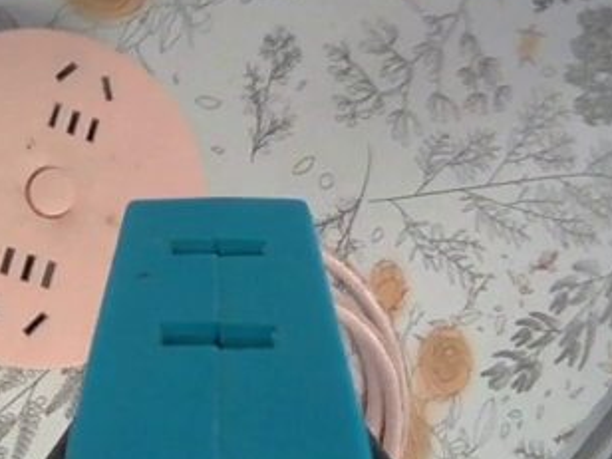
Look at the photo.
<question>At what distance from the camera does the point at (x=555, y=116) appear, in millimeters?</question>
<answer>Maybe 412 millimeters.</answer>
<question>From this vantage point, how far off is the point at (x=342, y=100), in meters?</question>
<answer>About 0.345 meters.</answer>
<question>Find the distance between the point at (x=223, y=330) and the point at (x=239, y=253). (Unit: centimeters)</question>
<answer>0.9 centimeters or so.</answer>
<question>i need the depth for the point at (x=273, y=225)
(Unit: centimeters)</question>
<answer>Maybe 7.3 centimeters.</answer>
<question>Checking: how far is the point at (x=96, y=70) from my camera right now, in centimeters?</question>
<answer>Looks like 25.7 centimeters.</answer>
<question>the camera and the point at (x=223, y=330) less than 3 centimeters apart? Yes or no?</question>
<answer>no</answer>
